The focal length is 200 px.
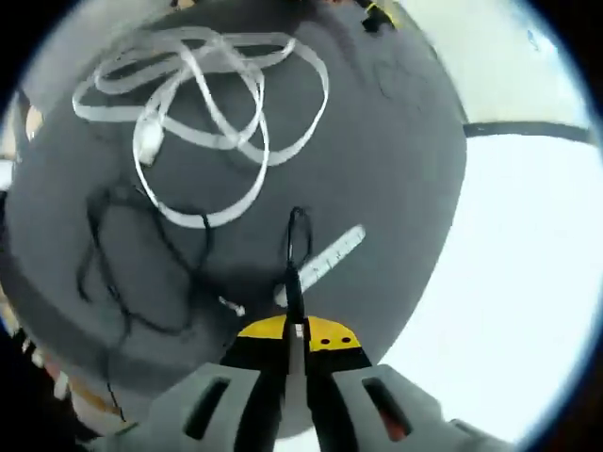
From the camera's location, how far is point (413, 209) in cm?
29.9

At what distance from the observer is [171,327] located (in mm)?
136

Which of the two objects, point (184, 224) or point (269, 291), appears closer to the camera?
point (184, 224)

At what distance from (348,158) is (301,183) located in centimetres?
7.0

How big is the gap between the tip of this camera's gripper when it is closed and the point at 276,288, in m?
0.069

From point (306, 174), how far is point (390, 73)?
28.2 cm

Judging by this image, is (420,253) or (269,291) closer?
(269,291)

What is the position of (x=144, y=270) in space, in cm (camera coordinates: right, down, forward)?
(-12.8, 3.8, 12.3)

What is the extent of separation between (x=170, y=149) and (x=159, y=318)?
147 millimetres

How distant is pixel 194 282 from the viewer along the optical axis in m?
0.147

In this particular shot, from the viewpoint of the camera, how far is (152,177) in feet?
0.398

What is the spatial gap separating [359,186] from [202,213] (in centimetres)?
17.4

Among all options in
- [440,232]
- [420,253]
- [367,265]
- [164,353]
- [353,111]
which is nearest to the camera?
[164,353]

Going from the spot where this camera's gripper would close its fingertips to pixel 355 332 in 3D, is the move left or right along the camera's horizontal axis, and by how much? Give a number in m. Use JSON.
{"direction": "right", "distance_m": 0.072}

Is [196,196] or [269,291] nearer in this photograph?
[196,196]

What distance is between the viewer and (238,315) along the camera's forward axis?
17.0 centimetres

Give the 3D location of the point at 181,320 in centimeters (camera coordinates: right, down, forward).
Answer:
(-10.8, 8.7, 14.1)

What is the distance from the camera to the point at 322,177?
0.200 meters

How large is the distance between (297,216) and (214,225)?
7.8 centimetres

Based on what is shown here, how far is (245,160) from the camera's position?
160 mm

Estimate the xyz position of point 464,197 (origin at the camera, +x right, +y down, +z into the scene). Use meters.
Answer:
(0.502, -0.085, 0.449)

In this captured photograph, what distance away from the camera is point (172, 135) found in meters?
0.125

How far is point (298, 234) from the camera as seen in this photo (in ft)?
0.633

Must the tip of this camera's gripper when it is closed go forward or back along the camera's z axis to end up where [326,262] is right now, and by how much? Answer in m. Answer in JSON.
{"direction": "forward", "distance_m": 0.079}

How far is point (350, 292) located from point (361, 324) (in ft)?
0.241

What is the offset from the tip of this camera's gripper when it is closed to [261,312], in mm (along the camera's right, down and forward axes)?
(-50, 31, 54)

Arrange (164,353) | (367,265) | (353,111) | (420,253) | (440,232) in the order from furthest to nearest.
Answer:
(440,232) → (420,253) → (367,265) → (353,111) → (164,353)
